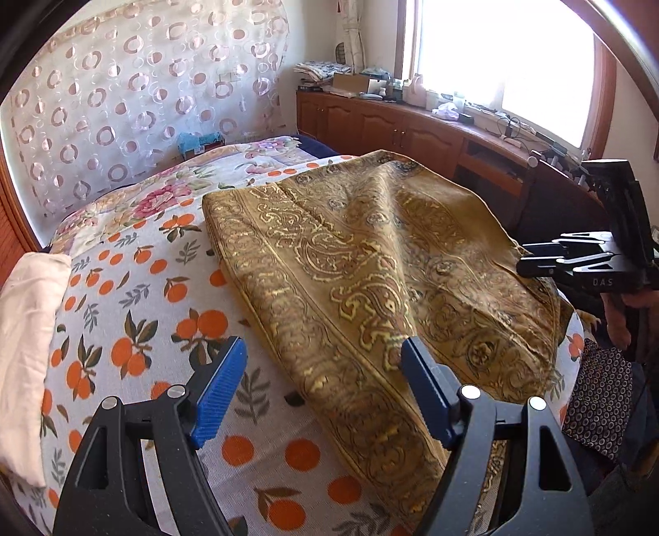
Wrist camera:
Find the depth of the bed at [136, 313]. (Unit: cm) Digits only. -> 18
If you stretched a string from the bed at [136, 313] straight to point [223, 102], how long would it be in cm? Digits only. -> 193
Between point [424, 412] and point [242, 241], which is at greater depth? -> point [242, 241]
